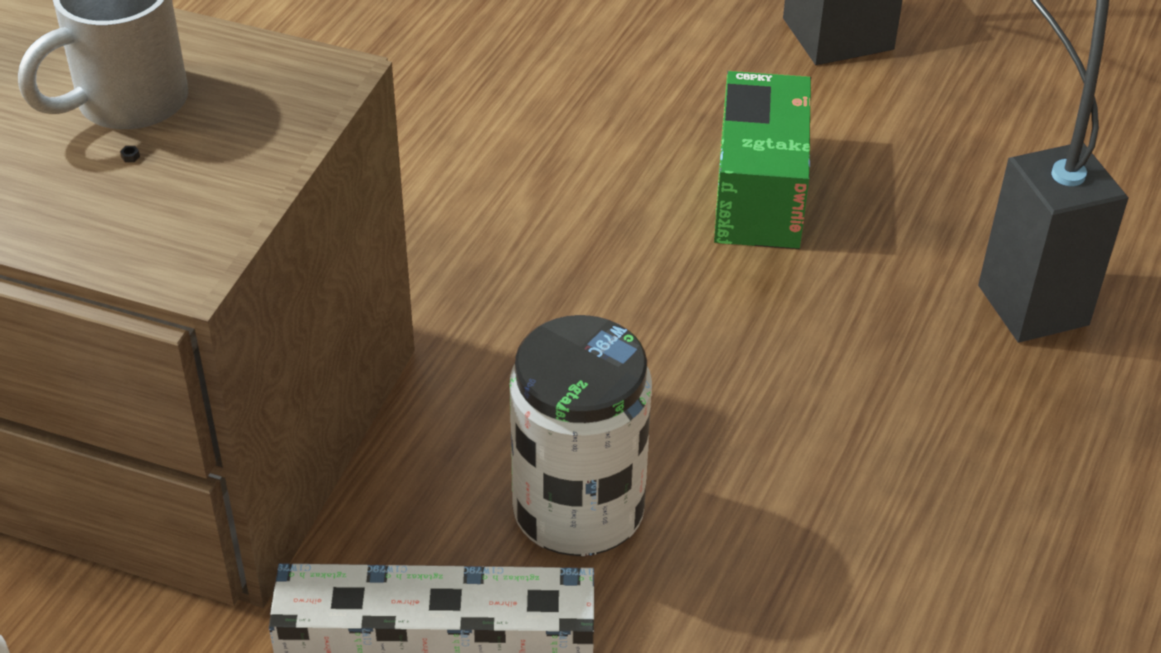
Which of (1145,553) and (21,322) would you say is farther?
(1145,553)

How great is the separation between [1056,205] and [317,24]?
2.238ft

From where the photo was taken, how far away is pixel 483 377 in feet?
4.193

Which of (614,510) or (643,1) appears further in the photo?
(643,1)

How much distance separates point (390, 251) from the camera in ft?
3.916

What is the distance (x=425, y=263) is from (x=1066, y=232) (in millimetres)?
470

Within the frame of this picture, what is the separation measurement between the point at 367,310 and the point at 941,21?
66.6 centimetres

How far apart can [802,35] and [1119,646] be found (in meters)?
0.638

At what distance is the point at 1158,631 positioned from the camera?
1132 millimetres

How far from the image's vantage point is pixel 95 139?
3.462 ft

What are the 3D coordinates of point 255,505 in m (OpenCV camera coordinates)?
(-0.196, 0.108, 1.079)

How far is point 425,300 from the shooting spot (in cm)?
133.2

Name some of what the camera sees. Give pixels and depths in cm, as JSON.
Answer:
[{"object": "nut", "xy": [129, 153], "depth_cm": 104.6}, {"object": "box", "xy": [431, 609], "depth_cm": 109.3}]

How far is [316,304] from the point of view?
1092 mm

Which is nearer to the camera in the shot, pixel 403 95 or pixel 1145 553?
pixel 1145 553

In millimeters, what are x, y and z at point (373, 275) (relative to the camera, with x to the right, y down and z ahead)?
(-136, -33, 1175)

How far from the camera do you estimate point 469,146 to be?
57.38 inches

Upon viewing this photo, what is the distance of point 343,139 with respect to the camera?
1068mm
